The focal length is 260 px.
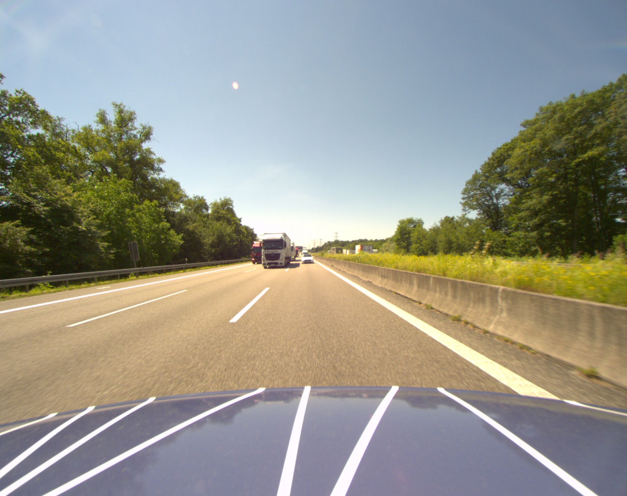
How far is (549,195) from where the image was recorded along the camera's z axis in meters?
37.6

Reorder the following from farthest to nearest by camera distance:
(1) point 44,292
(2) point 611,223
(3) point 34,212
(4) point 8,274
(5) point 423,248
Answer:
(5) point 423,248 → (2) point 611,223 → (3) point 34,212 → (4) point 8,274 → (1) point 44,292

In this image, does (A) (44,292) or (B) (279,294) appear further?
(A) (44,292)

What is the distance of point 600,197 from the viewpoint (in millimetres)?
39971

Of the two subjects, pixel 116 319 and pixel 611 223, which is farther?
pixel 611 223

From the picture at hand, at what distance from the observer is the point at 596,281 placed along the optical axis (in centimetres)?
451

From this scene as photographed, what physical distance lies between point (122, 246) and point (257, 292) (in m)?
24.4

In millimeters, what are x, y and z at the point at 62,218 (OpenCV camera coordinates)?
(-21413, -2499, 21627)

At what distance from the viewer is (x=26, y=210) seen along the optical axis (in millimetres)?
20335

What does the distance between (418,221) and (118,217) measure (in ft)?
239

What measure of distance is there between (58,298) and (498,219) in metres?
82.7

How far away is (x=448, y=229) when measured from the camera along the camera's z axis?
169ft

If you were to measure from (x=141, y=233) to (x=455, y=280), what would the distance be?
34.5m

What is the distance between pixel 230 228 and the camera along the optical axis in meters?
57.8

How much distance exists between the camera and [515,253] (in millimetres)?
41819

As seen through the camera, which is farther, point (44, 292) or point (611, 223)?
point (611, 223)

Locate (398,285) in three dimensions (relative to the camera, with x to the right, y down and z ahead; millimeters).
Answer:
(3009, 1347, 9190)

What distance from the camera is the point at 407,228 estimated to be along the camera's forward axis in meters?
75.8

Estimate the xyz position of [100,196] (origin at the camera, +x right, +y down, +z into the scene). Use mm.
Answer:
(-21555, -5121, 25893)

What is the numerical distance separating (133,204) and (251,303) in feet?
91.6

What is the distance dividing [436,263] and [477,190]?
249 feet

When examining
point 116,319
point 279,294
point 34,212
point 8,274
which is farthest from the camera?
point 34,212

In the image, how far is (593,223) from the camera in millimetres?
41569
